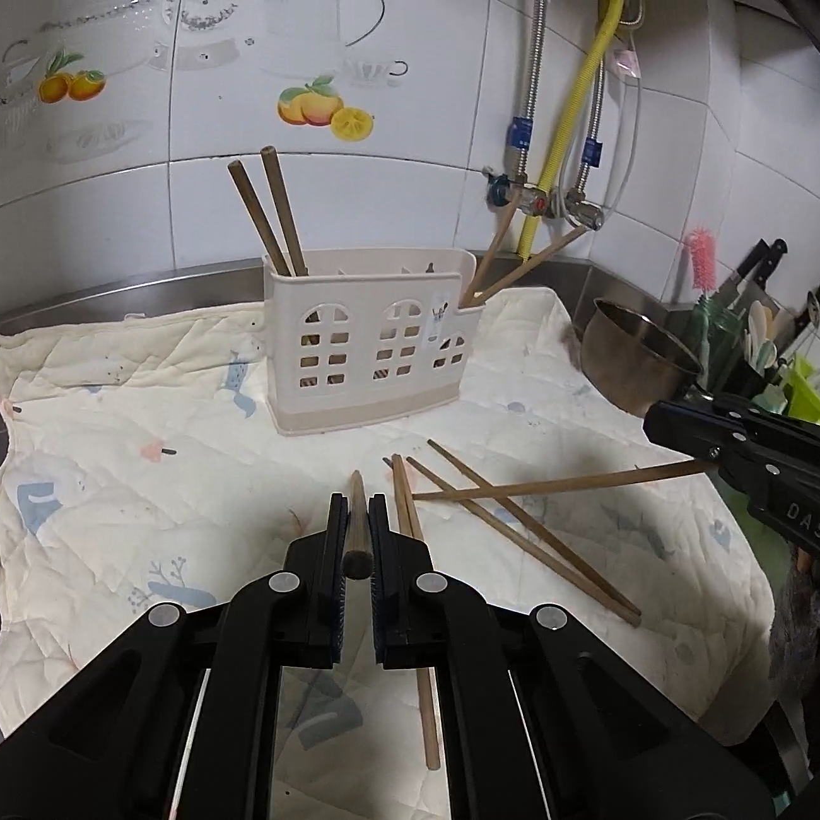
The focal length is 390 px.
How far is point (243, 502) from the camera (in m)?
0.27
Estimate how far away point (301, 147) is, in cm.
31.0
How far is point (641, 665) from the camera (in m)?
0.17
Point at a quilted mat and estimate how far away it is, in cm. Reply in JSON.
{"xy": [115, 467], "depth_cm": 27.4}
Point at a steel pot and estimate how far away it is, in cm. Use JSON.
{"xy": [639, 359], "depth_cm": 36.7}
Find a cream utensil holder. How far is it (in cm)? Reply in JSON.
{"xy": [368, 352], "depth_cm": 30.6}
